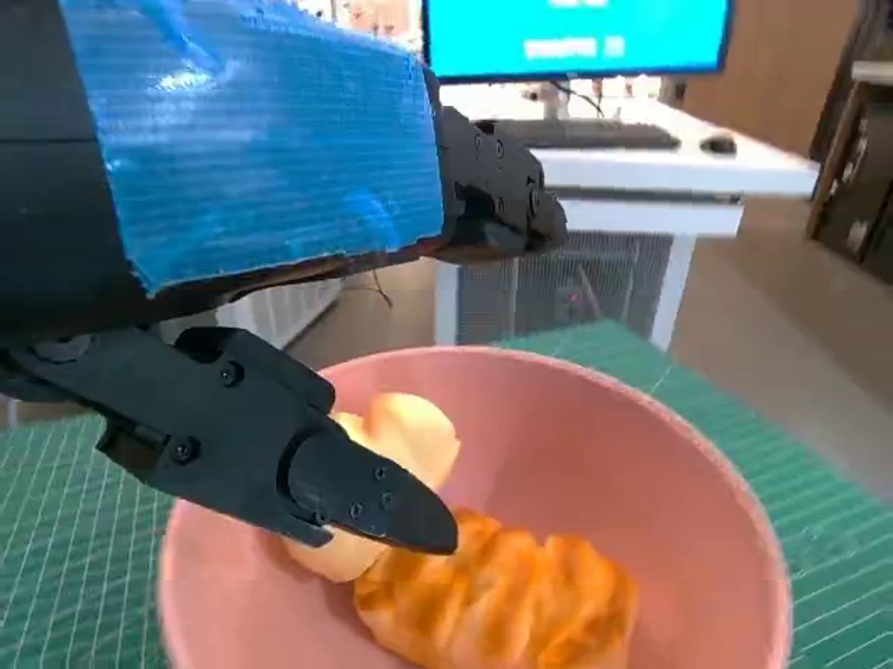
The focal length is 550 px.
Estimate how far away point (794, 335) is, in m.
1.986
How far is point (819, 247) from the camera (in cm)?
279.0
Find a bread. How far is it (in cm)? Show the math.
Location: (512, 602)
Endpoints: (355, 589), (635, 589)
Size in pixels = 635 − 355 = 280 px
True size ≈ 9.8 cm
Depth = focal length × true size / size in pixels = 550 × 9.8 / 280 = 19.2 cm
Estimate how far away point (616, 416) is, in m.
0.243
